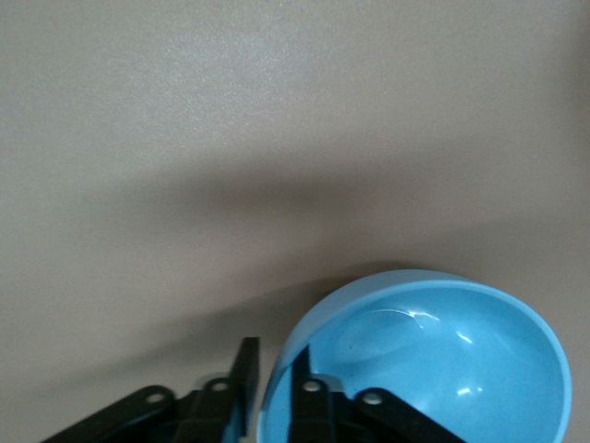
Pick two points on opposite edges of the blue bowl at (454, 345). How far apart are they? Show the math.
Actual span ≈ 12.8 cm
Opposite edges: (279, 356), (565, 356)
Span in pixels = 565 − 279 = 286 px
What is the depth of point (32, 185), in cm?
16.0
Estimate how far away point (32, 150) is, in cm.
15.6
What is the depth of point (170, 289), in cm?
17.9
